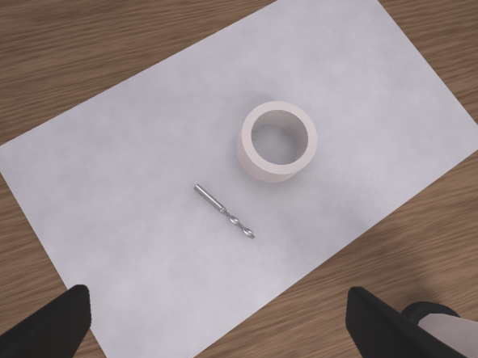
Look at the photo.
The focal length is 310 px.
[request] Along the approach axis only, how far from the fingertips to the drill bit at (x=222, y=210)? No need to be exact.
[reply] Around 12 in.
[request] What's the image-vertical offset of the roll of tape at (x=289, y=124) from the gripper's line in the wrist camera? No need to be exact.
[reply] Up by 3 in.
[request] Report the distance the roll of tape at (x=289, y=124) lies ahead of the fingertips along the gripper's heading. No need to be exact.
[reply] Around 14 in.
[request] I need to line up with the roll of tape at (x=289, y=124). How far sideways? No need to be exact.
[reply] Right by 4 in.
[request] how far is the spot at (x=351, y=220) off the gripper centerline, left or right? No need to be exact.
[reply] Right by 7 in.
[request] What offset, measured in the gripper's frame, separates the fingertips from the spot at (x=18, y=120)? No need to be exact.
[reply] Left by 11 in, up by 3 in and forward by 13 in.
